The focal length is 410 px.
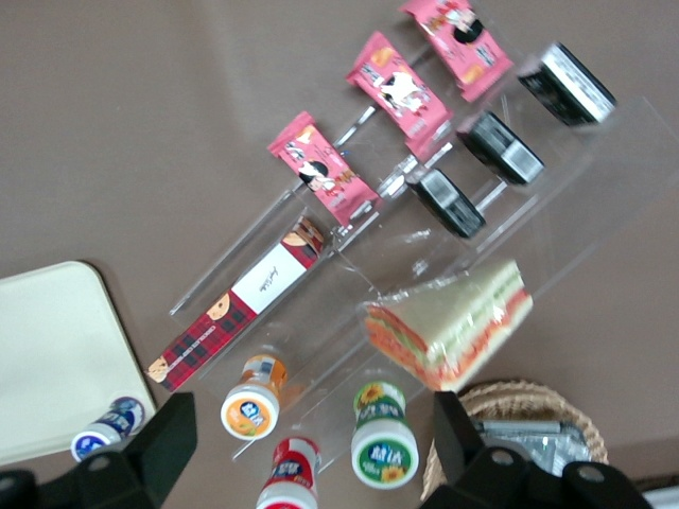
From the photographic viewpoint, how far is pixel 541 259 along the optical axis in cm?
52.4

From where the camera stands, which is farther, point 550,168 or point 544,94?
point 550,168

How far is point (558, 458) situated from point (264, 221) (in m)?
0.49

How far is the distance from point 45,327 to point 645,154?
82.1cm

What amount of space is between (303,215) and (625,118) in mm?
403

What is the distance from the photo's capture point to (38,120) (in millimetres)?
508

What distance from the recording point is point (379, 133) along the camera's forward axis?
496mm

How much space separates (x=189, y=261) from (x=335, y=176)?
24.0 centimetres

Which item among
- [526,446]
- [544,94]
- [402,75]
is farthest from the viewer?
[526,446]

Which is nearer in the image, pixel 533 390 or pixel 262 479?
pixel 533 390

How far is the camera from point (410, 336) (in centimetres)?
30.5

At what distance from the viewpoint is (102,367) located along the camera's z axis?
581 mm

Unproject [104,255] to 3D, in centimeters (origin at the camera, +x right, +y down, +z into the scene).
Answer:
(-32.2, 0.0, 54.6)

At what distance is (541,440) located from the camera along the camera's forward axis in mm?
505

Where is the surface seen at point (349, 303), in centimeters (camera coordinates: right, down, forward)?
(0.7, 6.5, 54.7)

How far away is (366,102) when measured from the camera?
0.49 metres

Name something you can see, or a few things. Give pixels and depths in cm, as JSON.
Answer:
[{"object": "long red plaid cookie box", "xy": [239, 302], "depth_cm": 43.4}, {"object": "sandwich", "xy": [451, 323], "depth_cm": 29.9}]

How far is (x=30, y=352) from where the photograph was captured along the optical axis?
58.1 centimetres
